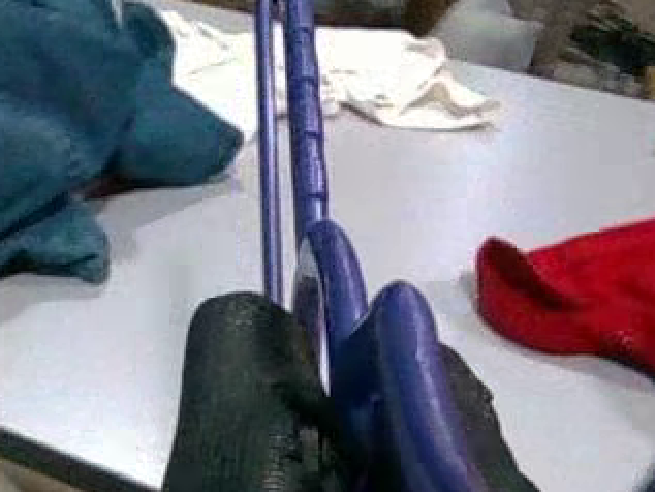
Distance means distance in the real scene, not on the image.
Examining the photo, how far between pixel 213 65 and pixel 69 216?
0.962 ft

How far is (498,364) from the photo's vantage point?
1.293 ft

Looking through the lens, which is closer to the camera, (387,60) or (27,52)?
(27,52)

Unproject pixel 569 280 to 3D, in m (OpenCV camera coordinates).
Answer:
(0.123, 0.018, 0.440)

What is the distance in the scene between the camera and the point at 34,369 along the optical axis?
343 mm

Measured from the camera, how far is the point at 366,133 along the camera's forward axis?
66.0 cm

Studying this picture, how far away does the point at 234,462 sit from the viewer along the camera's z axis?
64 millimetres

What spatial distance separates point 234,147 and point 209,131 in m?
0.022

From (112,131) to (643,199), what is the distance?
0.377 metres

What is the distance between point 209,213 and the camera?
488 mm

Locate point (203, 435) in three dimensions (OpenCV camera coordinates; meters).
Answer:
(-0.010, 0.016, 0.068)

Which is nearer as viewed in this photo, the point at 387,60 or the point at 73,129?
the point at 73,129

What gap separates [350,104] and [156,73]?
0.243 m

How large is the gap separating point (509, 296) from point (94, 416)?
213 mm

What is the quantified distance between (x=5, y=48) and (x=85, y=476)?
23.5 cm

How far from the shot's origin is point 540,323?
0.413 meters

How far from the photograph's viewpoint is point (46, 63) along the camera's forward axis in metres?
0.439

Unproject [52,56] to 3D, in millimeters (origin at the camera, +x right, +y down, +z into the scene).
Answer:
(-147, -100, 441)

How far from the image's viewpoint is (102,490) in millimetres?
311

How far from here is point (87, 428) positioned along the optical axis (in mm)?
323
